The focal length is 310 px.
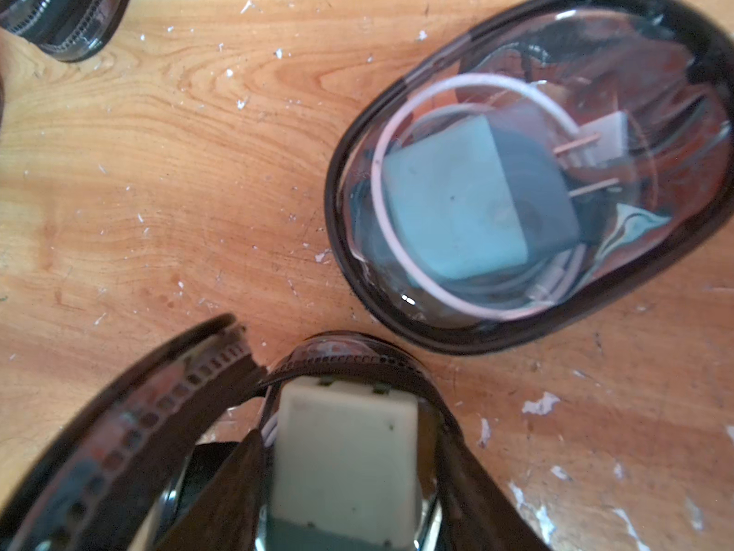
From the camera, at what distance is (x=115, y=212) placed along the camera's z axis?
15.5 centimetres

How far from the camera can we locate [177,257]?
0.475 feet

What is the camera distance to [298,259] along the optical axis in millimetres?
131

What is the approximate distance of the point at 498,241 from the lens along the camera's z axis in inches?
3.27

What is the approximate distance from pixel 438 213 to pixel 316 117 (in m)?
0.079

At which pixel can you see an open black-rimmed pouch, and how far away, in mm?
(159,419), 60 mm

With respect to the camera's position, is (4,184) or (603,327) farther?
(4,184)

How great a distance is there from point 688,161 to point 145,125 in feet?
0.696

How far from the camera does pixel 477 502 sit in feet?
0.226

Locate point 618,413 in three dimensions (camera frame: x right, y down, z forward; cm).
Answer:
(8.0, 4.1, 10.4)

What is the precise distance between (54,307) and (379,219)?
19.4 cm

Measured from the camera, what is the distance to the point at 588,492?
0.104m

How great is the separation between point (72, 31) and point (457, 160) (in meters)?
0.215

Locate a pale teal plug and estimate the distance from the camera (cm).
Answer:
(344, 454), 8.1 cm

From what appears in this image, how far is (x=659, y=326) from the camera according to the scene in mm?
103

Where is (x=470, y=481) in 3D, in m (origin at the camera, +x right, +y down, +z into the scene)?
(0.024, 0.044, 0.074)

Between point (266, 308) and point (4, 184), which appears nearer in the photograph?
point (266, 308)

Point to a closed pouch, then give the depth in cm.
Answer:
[542, 167], 8.2 cm

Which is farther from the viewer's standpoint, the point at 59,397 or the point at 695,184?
the point at 59,397

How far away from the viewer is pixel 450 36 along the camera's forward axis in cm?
12.2
